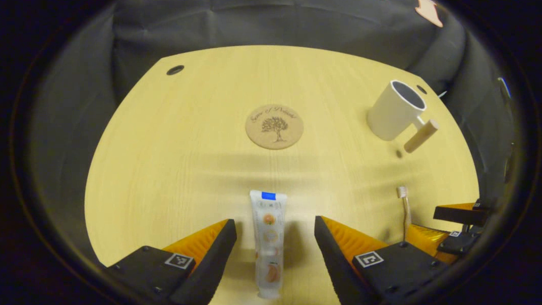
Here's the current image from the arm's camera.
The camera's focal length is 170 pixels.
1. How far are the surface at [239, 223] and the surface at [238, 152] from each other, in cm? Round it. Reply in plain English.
About 11 centimeters apart.
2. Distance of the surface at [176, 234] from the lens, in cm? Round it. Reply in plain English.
16 centimeters or so.
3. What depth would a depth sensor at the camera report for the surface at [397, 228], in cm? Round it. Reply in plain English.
Somewhere near 17 centimeters.
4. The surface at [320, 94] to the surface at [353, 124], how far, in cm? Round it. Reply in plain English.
They're about 10 centimeters apart.
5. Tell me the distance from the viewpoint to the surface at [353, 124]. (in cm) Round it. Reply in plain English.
Roughly 27 centimeters from the viewpoint.
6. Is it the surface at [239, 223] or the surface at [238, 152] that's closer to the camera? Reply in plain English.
the surface at [239, 223]
